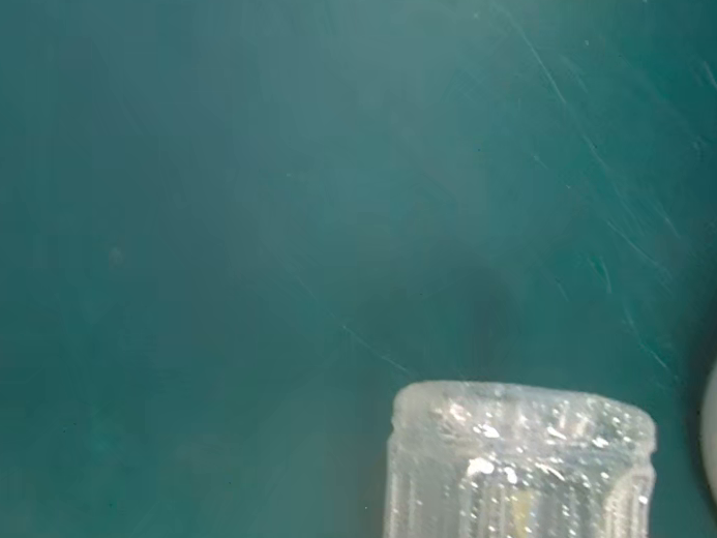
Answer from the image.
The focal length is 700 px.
Q1. From pixel x=699, y=497, how far is pixel x=537, y=321?
Options: 9.7 cm | 2.0 cm | 4.4 cm
A1. 9.7 cm

Q2. I want to know how far pixel x=208, y=106 is from the camera.
Options: 86.7 cm | 32.7 cm | 20.1 cm | 53.3 cm
A2. 20.1 cm

Q3. Range to pixel x=699, y=497?
Options: 30.6 cm | 43.8 cm
A3. 30.6 cm

Q4. How far is pixel x=101, y=13 from me, looking through this camera?
Options: 35.2 cm | 18.5 cm
A4. 18.5 cm

Q5. Distance of pixel x=210, y=91 from the lens?
Options: 42.1 cm | 20.2 cm
A5. 20.2 cm

Q6. How far back from the lens is pixel x=431, y=349?
Options: 15.3 cm | 37.2 cm | 23.8 cm
A6. 23.8 cm

Q7. Estimate the real-world distance between pixel x=259, y=82 and pixel x=208, y=106.
Options: 0.9 cm | 1.9 cm
A7. 1.9 cm

